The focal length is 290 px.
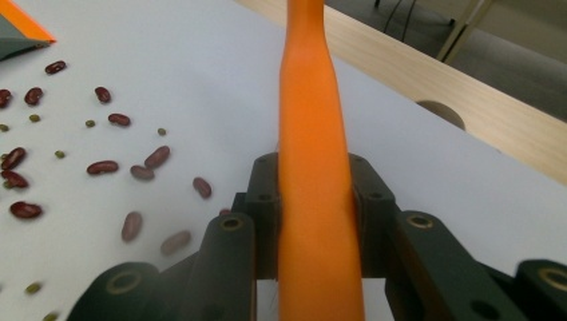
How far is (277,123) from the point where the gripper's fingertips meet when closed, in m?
0.102

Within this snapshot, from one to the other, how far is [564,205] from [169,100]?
0.278 metres

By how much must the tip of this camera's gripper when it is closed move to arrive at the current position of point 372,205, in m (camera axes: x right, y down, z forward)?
(0.014, 0.005, -0.037)

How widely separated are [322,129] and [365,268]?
0.133 ft

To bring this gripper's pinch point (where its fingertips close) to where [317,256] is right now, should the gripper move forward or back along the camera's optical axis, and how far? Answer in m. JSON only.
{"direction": "back", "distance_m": 0.038}

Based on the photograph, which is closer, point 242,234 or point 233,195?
point 242,234

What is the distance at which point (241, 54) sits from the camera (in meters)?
0.248

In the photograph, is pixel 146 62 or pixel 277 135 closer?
pixel 277 135

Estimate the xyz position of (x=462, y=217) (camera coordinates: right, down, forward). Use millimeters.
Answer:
(111, 36, 178)

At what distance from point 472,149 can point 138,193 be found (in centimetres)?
22.8

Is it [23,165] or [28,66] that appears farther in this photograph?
[28,66]

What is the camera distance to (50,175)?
0.172 meters

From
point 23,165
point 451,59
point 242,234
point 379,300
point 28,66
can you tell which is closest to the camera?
point 242,234

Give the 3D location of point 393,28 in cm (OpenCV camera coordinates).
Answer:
(54.9, -64.9, 143.2)

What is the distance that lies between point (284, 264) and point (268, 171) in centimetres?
3.0

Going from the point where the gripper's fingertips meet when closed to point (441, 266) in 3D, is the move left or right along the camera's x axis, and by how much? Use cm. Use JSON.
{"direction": "right", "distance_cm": 2.1}

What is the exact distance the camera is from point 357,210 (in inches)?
3.12

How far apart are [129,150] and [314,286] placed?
16.1 cm

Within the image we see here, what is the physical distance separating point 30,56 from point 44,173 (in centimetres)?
11.8

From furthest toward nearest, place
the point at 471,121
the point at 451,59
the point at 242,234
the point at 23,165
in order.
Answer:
1. the point at 451,59
2. the point at 471,121
3. the point at 23,165
4. the point at 242,234

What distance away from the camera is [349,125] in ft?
0.701

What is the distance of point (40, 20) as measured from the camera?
253mm

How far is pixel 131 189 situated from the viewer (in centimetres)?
17.1

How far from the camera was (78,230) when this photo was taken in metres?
0.155

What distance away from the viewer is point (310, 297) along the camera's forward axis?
0.231ft

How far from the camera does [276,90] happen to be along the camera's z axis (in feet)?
0.744

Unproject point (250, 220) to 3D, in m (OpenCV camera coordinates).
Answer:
(-0.008, 0.015, 0.072)
